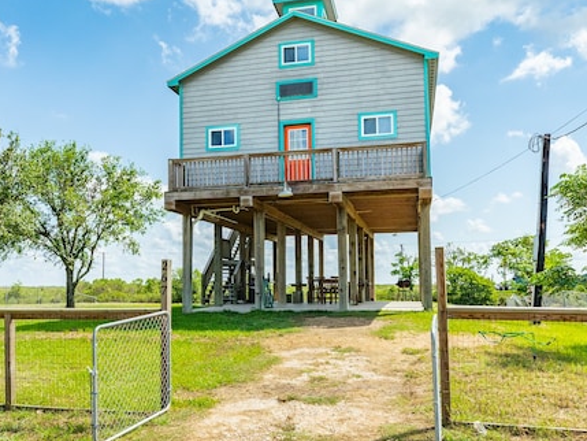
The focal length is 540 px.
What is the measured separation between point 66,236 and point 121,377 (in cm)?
1794

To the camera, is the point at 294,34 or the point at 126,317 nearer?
the point at 126,317

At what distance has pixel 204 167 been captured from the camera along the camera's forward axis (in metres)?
15.7

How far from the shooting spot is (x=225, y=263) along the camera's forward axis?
2048 centimetres

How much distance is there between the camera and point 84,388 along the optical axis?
23.5ft

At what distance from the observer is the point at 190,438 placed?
517 centimetres

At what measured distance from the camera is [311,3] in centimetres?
1984

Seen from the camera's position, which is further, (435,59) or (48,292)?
(48,292)

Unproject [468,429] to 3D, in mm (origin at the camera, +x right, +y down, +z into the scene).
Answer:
(1703, 2037, 5436)

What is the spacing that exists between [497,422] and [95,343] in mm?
4019

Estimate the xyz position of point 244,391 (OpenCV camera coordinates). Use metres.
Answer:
(-0.63, 2.17, 6.90)

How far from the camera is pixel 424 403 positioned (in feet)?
20.6

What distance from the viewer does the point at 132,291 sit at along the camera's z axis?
3171 centimetres

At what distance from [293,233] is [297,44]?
32.8 feet

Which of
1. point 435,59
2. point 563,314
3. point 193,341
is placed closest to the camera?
point 563,314

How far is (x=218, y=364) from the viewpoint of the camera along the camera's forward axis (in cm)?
848

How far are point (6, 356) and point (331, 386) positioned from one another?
13.3 ft

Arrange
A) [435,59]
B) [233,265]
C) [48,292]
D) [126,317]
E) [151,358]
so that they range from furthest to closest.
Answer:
[48,292] → [233,265] → [435,59] → [151,358] → [126,317]

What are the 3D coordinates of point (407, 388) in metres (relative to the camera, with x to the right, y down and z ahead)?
(1.43, 2.12, 7.00)

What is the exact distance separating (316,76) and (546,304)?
35.4 ft

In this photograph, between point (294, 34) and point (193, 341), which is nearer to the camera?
point (193, 341)

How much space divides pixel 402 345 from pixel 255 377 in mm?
3547

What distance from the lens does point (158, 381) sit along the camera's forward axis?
6.93 metres
